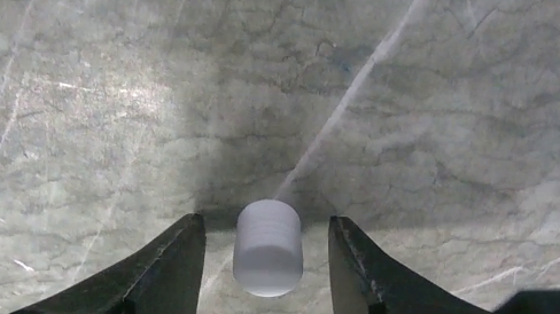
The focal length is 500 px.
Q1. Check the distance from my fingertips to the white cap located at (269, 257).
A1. 0.016 m away.

